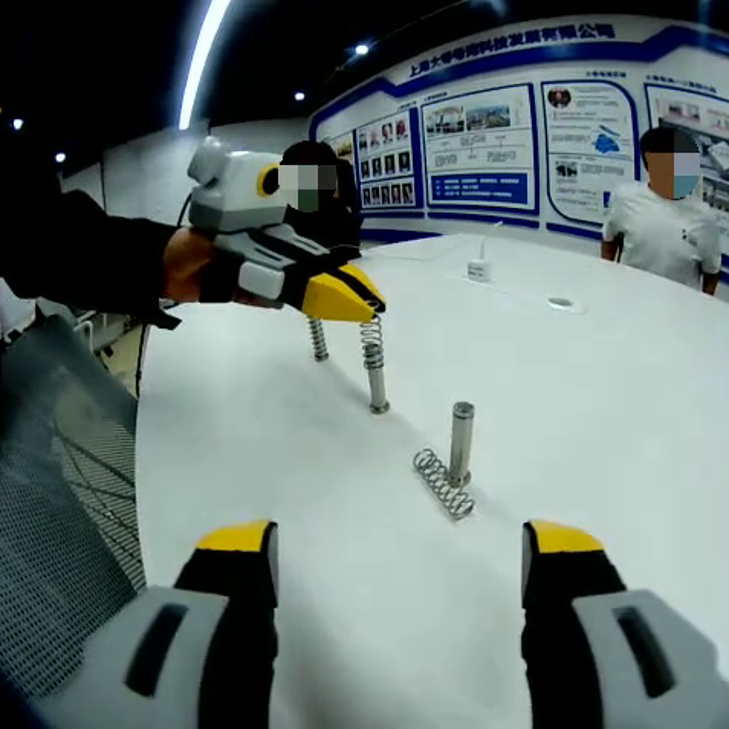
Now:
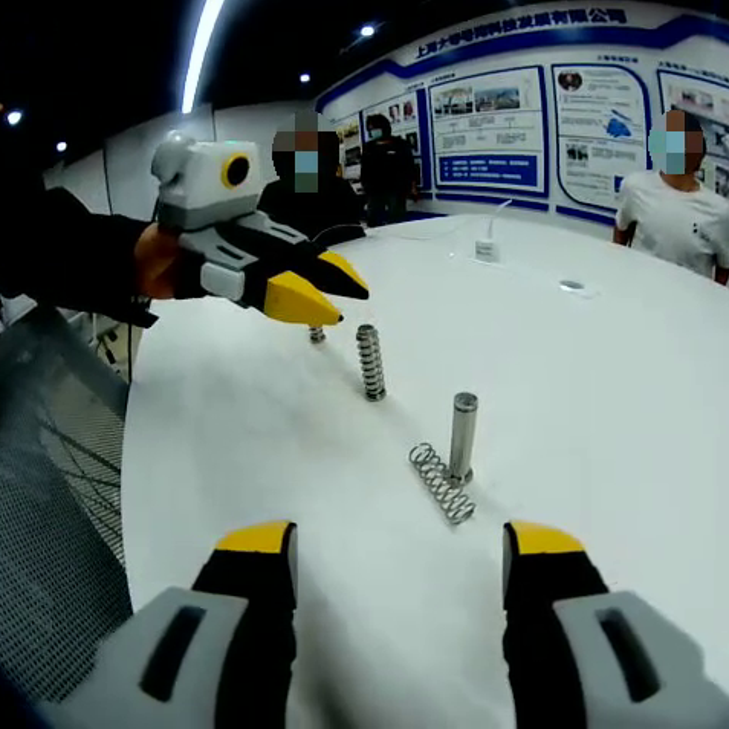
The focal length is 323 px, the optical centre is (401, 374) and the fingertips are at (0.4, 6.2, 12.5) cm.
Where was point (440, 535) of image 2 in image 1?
[442, 534]
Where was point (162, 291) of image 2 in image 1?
[188, 293]
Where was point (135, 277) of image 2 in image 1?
[161, 279]
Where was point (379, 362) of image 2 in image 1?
[382, 379]
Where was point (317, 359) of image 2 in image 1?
[321, 375]
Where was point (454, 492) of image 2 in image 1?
[455, 491]
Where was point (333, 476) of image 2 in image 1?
[342, 480]
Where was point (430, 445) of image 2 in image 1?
[431, 450]
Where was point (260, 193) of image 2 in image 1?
[285, 206]
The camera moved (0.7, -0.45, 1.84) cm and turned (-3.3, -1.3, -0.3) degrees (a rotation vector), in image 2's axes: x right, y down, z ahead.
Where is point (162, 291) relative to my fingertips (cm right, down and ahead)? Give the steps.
Same point in image 1: (188, 293)
Lens distortion: too large to triangulate
Estimated depth ≈ 21.2 cm
Right of the camera ≈ -20.2 cm
Down from the camera ≈ -7.1 cm
Offset = (right, down, depth) − fingertips = (-20.2, -7.1, 21.2) − (0.4, 6.2, 12.5) = (-20.6, -13.3, 8.7) cm
Would the fingertips close on that exact spot? no
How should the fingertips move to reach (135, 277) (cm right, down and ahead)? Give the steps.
Same point in image 1: (161, 279)
Lens distortion: too large to triangulate
Estimated depth ≈ 18.8 cm
Right of the camera ≈ -21.7 cm
Down from the camera ≈ -7.9 cm
Offset = (right, down, depth) − fingertips = (-21.7, -7.9, 18.8) − (0.4, 6.2, 12.5) = (-22.1, -14.1, 6.3) cm
Would the fingertips close on that exact spot? no
